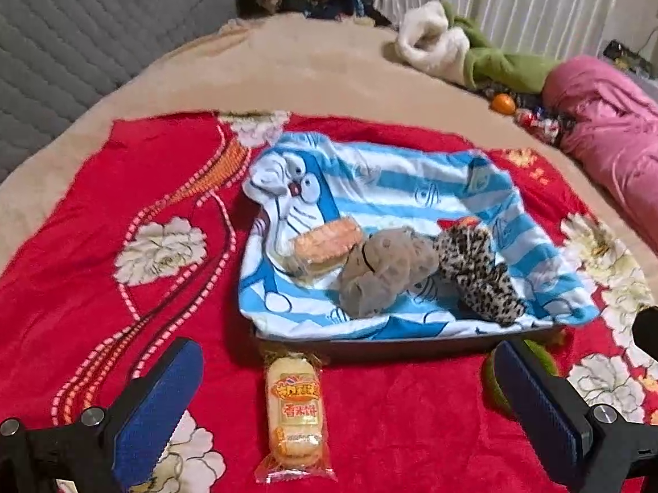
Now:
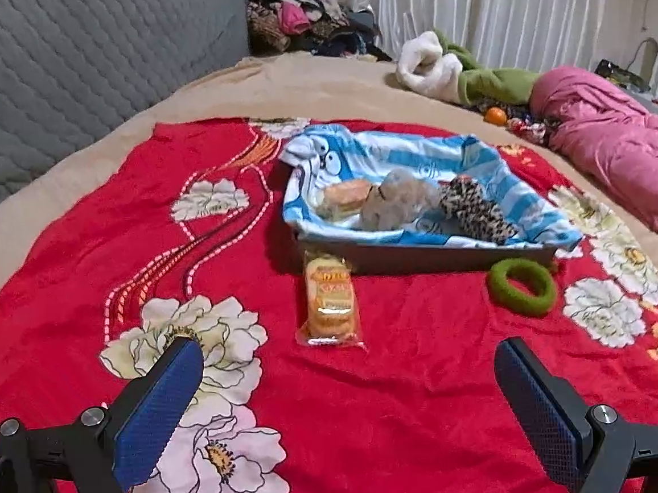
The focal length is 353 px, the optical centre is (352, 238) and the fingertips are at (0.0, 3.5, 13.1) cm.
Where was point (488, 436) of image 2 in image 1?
out of view
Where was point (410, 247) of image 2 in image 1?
[395, 341]
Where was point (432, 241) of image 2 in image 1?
[423, 333]
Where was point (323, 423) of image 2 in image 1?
out of view
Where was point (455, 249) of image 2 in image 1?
[450, 340]
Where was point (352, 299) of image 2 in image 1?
[320, 418]
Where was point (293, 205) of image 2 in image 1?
[253, 281]
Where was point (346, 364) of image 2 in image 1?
out of view
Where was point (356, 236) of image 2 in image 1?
[329, 333]
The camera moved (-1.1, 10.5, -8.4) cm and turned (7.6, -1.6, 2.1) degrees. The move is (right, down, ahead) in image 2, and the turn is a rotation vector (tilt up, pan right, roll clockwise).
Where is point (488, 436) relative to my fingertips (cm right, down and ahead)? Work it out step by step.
Same point in image 1: out of view, so can't triangulate
Depth by eye ≈ 19.4 cm
Right of the camera ≈ 9.0 cm
Down from the camera ≈ 13.1 cm
Offset = (right, down, depth) - fingertips = (9.0, 13.1, 19.4) - (0.0, 3.5, 13.1) = (9.0, 9.6, 6.3) cm
Between the fingers? no
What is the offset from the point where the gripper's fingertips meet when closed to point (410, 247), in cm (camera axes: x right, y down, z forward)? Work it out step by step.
Same point in image 1: (395, 341)
Lens distortion: small
With the camera's turn undone = (395, 341) rotated by (-7.6, 1.6, -2.1) degrees = (412, 393)
Parallax in y = 393 - 247 = 146 px
Pixels from centre = 393 - 238 = 155 px
Depth = (focal length * move down - pixels from centre * move ahead) / parallax = (353 * 10.5 - 155 * (-8.4)) / 146 = (3706.5 - (-1302)) / 146 = 5008.5 / 146 = 34.3 cm
Right of the camera = (x - centre x) * depth / focal length = (410 - 352) * 34.3 / 353 = 5.6 cm
Down from the camera = (y - centre y) * depth / focal length = (247 - 238) * 34.3 / 353 = 0.9 cm
Offset = (right, down, depth) - fingertips = (5.6, 0.9, 34.3) - (0.0, 3.5, 13.1) = (5.6, -2.6, 21.2) cm
Between the fingers? no
